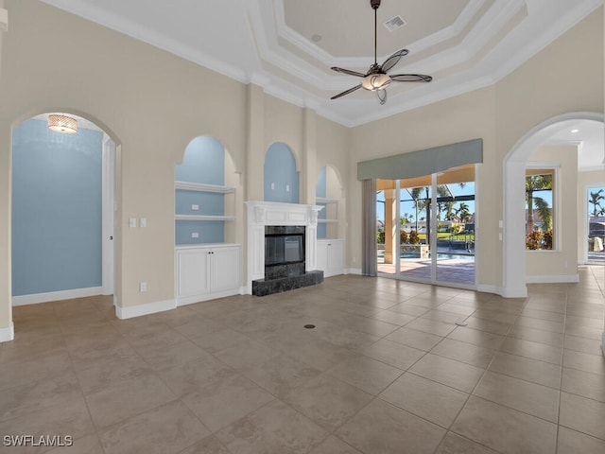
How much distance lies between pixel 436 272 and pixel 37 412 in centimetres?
645

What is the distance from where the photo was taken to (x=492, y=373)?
2.51m

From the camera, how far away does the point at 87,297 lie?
5094mm

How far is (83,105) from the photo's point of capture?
3.69 m

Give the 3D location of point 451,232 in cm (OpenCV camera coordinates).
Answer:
(330, 12, 648)

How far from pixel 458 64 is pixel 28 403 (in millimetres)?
7079

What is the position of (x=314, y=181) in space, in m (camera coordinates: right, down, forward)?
(0.27, -1.05, 6.69)

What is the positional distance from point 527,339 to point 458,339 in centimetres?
79

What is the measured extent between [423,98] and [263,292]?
17.3 ft

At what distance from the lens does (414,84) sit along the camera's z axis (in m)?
5.89

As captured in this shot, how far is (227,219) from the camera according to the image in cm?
553

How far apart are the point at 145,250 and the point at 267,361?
8.56 ft

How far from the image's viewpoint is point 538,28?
4152mm

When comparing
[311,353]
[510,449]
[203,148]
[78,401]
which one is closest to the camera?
[510,449]

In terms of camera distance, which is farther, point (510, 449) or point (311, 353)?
point (311, 353)

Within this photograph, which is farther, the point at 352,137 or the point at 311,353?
the point at 352,137

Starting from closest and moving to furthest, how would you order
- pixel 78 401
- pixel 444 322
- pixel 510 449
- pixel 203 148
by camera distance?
1. pixel 510 449
2. pixel 78 401
3. pixel 444 322
4. pixel 203 148

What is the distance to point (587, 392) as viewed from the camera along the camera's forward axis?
220 centimetres

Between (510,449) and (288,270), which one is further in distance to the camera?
(288,270)

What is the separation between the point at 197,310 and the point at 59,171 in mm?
3368

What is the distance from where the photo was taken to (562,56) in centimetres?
409

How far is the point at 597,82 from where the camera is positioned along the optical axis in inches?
143

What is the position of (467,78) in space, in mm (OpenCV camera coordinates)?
(3137, -2813, 5562)
